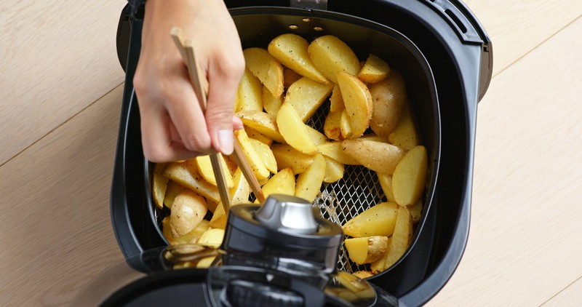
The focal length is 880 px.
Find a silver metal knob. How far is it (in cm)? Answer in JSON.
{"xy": [287, 214], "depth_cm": 55.9}
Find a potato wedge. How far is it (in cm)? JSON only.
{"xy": [356, 103], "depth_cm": 79.1}
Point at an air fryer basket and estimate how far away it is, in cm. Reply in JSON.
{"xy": [363, 43], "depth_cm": 81.5}
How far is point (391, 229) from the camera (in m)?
0.790
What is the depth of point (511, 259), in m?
0.909
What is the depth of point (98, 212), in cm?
91.0
